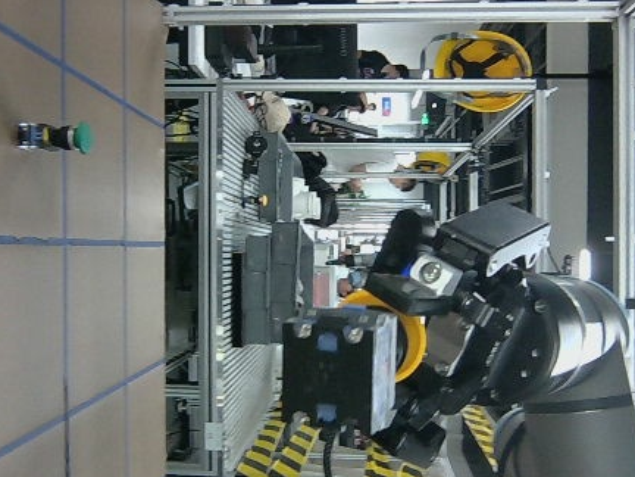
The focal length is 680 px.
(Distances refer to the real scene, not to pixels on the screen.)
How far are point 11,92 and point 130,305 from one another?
49.3 cm

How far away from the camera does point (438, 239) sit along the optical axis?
0.326m

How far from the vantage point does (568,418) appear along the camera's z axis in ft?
1.496

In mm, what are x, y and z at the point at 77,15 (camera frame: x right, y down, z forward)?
(-338, -313, 963)

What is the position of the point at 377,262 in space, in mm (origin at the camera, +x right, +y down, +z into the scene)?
(28, 11, 317)

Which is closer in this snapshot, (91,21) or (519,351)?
(519,351)

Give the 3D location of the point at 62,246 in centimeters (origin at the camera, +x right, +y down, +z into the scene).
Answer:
(-34.5, 1.1, 91.7)

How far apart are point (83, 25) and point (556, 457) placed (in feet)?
2.789

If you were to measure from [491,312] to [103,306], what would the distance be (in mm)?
841

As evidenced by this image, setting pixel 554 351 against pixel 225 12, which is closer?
pixel 554 351

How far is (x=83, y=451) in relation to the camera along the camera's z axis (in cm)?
98.6

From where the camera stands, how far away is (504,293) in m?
0.358

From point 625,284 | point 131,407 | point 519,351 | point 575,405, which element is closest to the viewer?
point 519,351

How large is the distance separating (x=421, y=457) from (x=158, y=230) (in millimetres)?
1074

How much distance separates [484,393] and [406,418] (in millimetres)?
56

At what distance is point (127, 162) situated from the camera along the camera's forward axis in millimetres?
1168

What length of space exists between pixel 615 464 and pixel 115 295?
0.859m

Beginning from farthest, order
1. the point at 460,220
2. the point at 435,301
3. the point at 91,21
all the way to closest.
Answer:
1. the point at 91,21
2. the point at 460,220
3. the point at 435,301

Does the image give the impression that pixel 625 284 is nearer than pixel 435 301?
No

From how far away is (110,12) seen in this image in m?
1.092

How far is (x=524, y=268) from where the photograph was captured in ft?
1.243

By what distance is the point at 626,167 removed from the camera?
1.274m

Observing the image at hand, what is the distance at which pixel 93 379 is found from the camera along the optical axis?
1028 mm
